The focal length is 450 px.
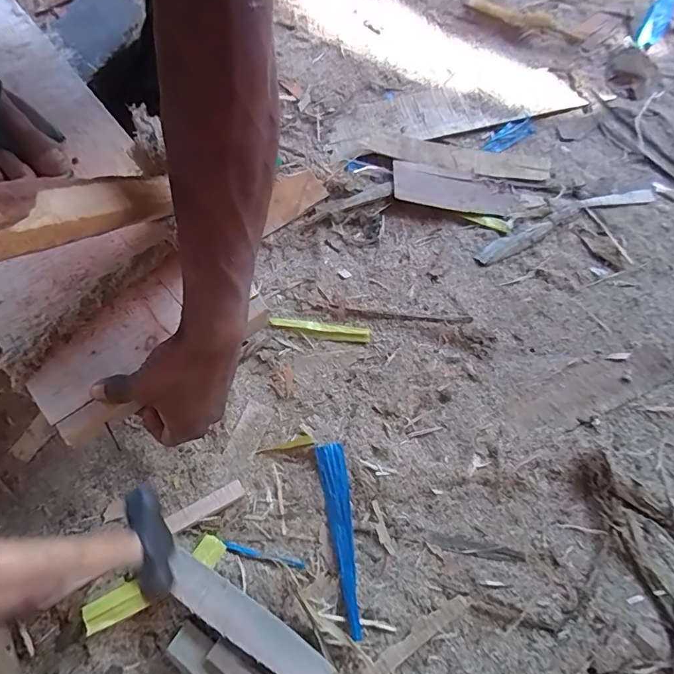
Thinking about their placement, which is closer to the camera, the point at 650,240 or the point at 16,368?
the point at 16,368

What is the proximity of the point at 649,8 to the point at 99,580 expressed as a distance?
44.82 inches

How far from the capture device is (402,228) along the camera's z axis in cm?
61.1

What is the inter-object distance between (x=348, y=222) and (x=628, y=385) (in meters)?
0.397

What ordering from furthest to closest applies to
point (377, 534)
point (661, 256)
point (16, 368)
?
point (661, 256) → point (377, 534) → point (16, 368)

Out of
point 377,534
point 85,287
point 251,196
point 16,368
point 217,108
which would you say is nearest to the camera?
point 217,108

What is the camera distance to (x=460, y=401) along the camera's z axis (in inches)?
20.58

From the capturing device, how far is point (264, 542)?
0.449 metres

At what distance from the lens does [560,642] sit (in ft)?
1.428

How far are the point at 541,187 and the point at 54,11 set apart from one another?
2.485ft

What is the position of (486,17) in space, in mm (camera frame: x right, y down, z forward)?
(250, -537, 748)

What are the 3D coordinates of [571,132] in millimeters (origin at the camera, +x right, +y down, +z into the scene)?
(354, -309, 680)

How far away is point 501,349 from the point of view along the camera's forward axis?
54.6 cm

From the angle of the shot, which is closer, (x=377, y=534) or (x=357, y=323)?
(x=377, y=534)

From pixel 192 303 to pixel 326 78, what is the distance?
0.519m

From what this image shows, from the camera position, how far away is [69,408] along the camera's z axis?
364mm

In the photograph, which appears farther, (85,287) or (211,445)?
(211,445)

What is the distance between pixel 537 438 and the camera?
50.9cm

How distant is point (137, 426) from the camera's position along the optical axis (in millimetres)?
491

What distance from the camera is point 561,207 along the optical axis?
609 mm

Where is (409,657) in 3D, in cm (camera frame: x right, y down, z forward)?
(6.7, 30.2, 42.8)

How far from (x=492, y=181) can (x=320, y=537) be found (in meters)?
0.515

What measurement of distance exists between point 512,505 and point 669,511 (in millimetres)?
165
